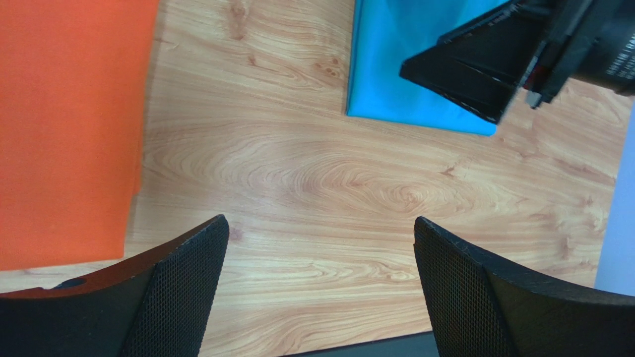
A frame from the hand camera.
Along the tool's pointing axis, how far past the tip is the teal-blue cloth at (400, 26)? 0.226 m.
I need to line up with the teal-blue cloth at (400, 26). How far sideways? Right 0.073 m.
